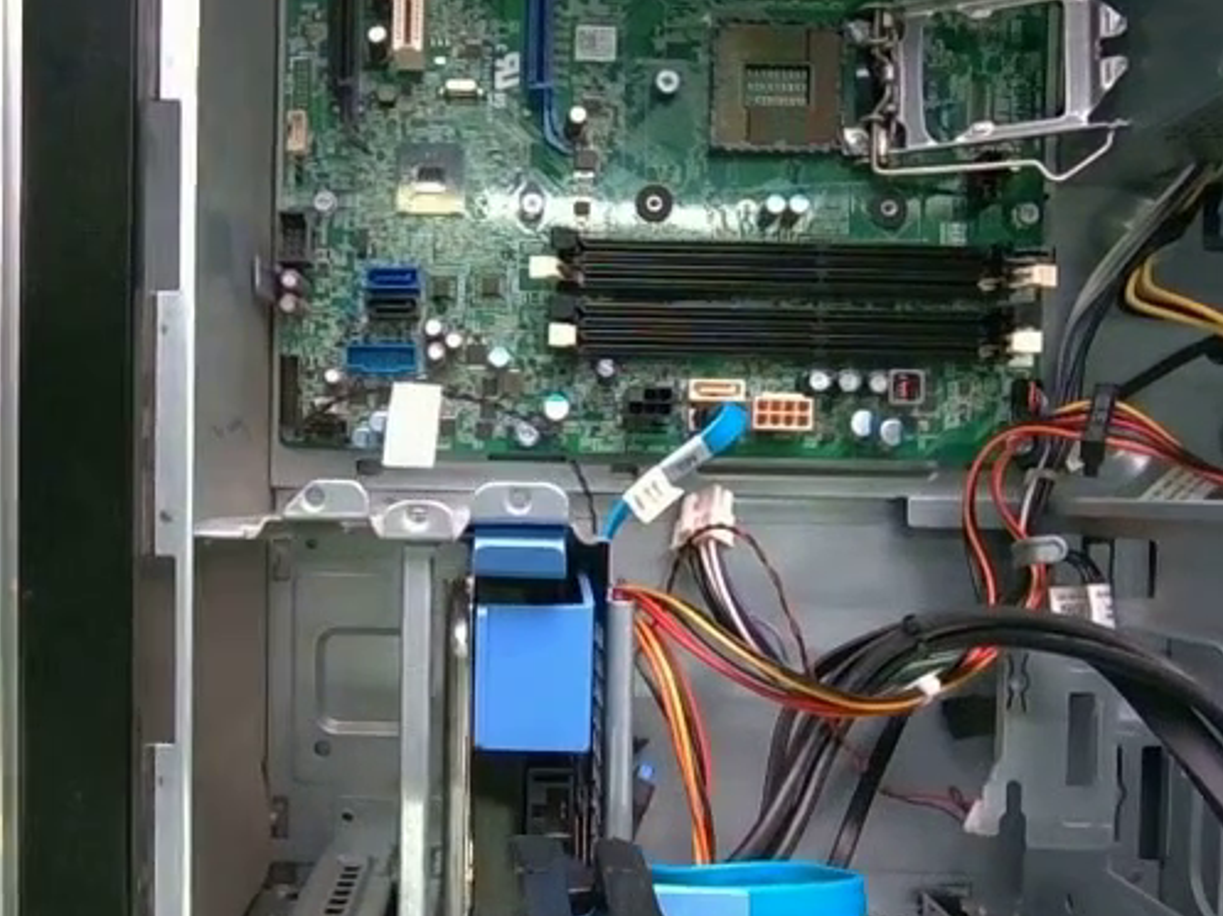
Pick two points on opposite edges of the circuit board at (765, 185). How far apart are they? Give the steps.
Real size: about 24.4 cm
Opposite edges: (284, 185), (1044, 185)
Size in the image = 1044 - 284 = 760 px
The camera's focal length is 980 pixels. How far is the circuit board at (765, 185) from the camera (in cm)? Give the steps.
Depth = focal length * real size / size in the image = 980 * 24.4 / 760 = 31.5 cm
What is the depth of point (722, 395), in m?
0.31
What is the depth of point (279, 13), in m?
0.31
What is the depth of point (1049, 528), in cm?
29.7
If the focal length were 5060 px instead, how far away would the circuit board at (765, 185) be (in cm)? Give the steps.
Depth = focal length * real size / size in the image = 5060 * 24.4 / 760 = 162.5 cm
